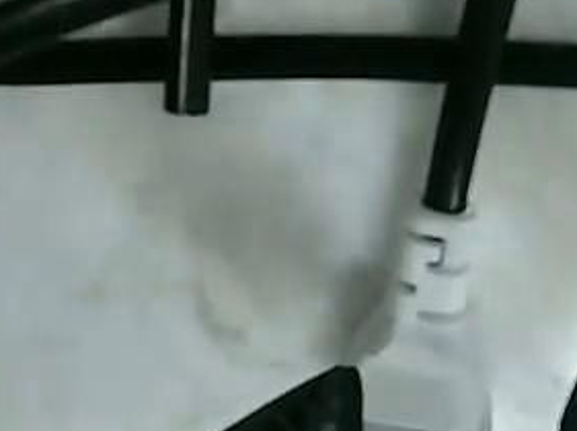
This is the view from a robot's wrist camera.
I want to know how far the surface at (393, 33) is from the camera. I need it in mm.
115 millimetres.
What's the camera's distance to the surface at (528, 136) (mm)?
118 millimetres.
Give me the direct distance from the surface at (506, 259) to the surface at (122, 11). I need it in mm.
60 millimetres.
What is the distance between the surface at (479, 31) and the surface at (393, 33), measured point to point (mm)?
11 millimetres.
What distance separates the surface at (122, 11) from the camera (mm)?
119 millimetres.
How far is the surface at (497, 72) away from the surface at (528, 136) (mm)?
9 millimetres.
